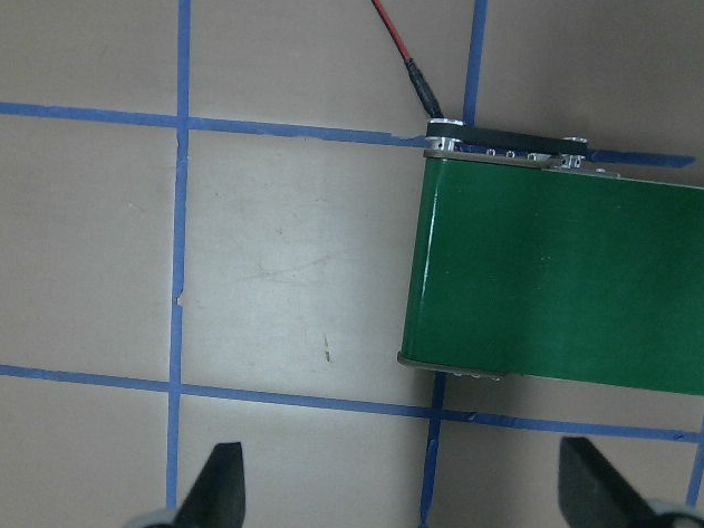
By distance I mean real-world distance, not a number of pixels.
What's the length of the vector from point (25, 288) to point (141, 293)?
0.107 m
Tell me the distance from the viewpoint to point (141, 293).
0.465 m
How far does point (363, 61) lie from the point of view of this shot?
0.423 m
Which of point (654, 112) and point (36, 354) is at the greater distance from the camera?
point (36, 354)
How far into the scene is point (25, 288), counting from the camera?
0.470 m
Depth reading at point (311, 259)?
0.452 m
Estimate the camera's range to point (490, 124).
0.425 m
